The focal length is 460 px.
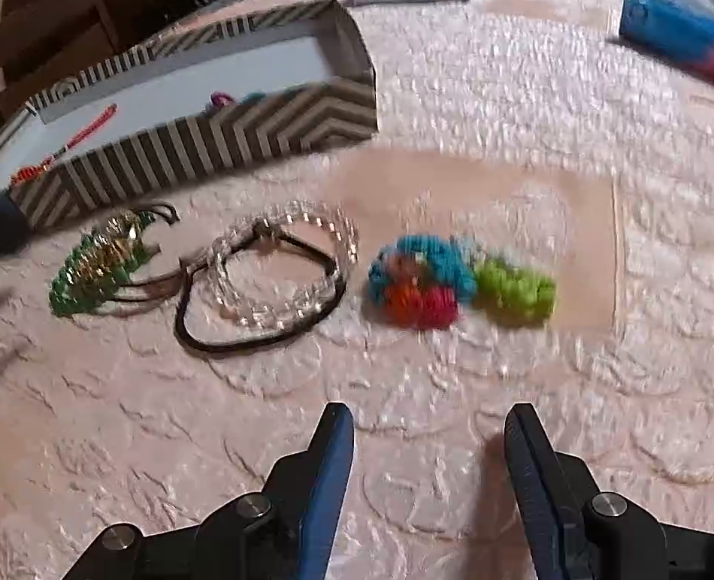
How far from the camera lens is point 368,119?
9.14 inches

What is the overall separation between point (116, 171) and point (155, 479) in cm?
17.1

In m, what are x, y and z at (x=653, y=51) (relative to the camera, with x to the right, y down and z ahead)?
(0.259, -0.221, 0.315)

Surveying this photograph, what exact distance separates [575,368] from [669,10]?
366 mm

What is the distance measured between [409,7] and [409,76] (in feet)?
0.725

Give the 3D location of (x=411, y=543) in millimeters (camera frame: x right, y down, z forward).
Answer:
(12, 65, 106)

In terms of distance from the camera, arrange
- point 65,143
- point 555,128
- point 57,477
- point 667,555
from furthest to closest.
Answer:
point 65,143
point 555,128
point 57,477
point 667,555

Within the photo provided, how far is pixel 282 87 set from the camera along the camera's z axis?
12.16 inches

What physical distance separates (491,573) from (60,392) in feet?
0.553

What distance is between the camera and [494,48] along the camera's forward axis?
325 mm

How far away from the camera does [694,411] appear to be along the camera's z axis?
0.367 ft

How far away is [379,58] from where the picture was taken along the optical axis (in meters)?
0.330

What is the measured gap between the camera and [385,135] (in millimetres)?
242

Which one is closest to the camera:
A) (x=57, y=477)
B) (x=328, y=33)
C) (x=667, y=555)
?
(x=667, y=555)

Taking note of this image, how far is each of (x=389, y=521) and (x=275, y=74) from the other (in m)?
0.324

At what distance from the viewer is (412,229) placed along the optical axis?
0.185 metres

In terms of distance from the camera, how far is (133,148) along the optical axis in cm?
21.7

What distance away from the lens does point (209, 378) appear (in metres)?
0.152

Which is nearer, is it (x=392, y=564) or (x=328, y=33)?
(x=392, y=564)

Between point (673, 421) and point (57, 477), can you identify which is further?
point (57, 477)

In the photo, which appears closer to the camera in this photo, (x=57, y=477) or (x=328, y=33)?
(x=57, y=477)

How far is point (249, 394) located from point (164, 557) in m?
0.077

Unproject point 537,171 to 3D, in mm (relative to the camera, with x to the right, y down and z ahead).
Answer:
(84, -57, 203)
